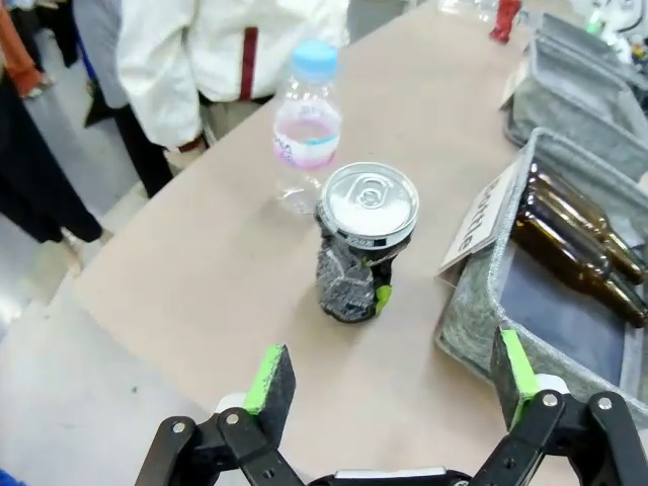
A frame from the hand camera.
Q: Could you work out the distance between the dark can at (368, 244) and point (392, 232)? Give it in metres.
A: 0.014 m
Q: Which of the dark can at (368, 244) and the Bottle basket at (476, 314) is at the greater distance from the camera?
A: the Bottle basket
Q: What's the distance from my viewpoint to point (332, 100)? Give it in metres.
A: 0.264 m
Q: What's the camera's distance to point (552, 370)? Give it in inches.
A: 7.9 in
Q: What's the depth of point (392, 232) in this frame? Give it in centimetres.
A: 19.0 cm
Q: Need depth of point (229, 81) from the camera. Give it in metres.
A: 0.599 m
